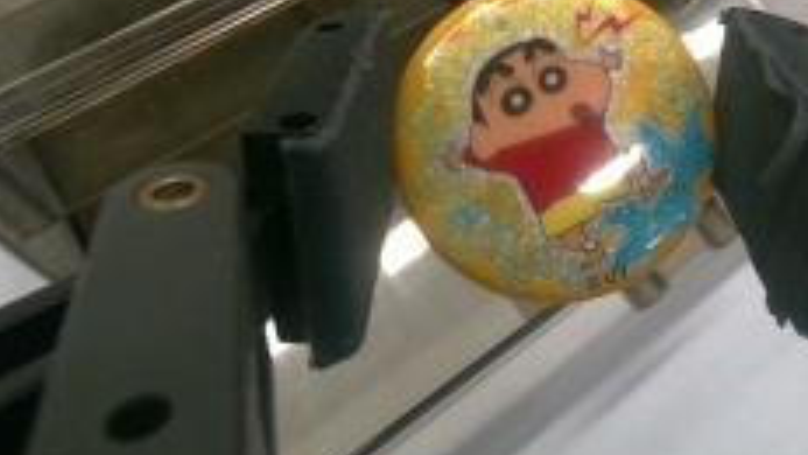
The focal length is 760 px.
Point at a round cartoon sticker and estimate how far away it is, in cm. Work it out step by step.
Location: (550, 106)
Endpoints: (397, 138), (711, 138)
Apparent size = 711 - 397 = 314 px
True size: about 4.0 cm
Depth = focal length * true size / apparent size = 760 * 4.0 / 314 = 9.7 cm
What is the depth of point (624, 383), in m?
0.212
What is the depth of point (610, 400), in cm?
20.9
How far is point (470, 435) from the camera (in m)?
0.202
